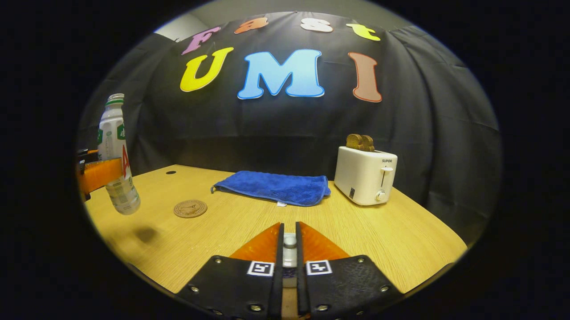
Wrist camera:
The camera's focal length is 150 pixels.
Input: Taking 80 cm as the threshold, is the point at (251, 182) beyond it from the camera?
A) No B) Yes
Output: A
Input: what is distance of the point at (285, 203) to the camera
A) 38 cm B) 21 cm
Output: A
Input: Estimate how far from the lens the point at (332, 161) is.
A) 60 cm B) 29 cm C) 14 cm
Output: A
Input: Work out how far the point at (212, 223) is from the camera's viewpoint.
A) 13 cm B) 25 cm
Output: B
